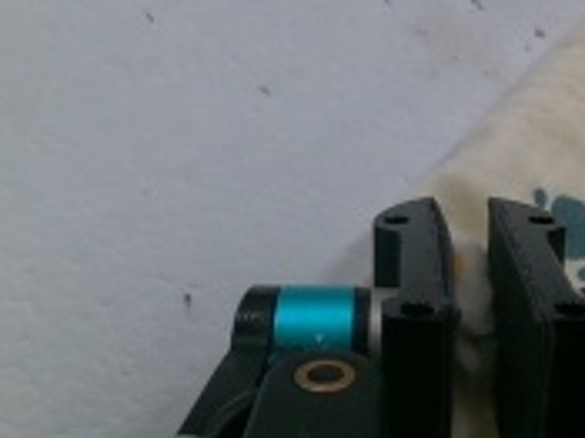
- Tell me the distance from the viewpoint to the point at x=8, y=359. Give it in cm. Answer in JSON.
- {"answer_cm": 12.3}
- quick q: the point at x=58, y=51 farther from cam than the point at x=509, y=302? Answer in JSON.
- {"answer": true}
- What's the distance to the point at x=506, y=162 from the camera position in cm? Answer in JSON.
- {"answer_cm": 11.2}
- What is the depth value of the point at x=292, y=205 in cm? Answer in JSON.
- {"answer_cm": 13.8}
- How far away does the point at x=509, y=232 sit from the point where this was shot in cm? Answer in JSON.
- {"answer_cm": 9.0}
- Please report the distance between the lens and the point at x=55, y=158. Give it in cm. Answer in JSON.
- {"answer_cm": 14.3}
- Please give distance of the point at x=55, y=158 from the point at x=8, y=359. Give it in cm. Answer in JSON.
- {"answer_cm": 3.9}
